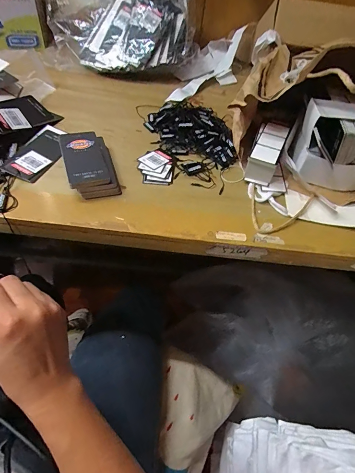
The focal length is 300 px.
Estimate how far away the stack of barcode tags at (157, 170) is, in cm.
43.7
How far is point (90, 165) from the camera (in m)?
0.392
